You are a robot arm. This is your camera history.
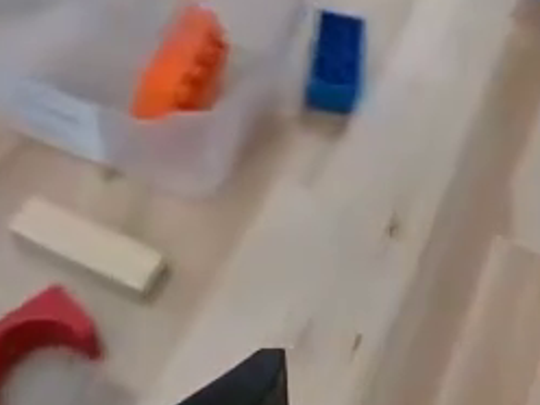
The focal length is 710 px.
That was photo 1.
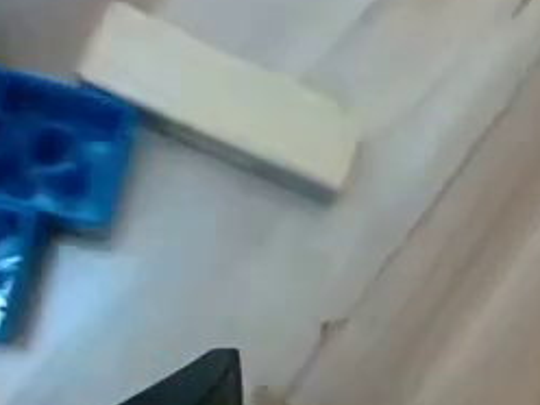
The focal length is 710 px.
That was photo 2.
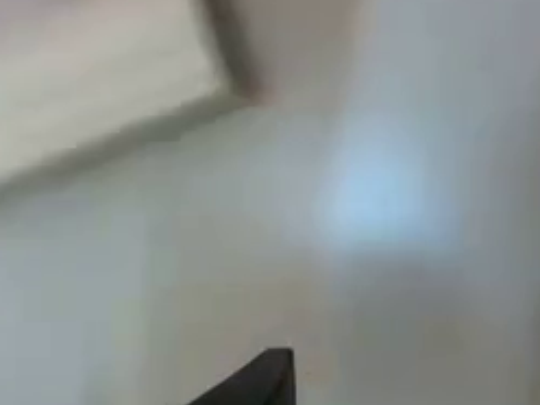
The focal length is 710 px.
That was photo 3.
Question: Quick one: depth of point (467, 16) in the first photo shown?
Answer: That's 525 millimeters.

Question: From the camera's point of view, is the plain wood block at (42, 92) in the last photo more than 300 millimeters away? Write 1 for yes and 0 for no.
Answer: 0

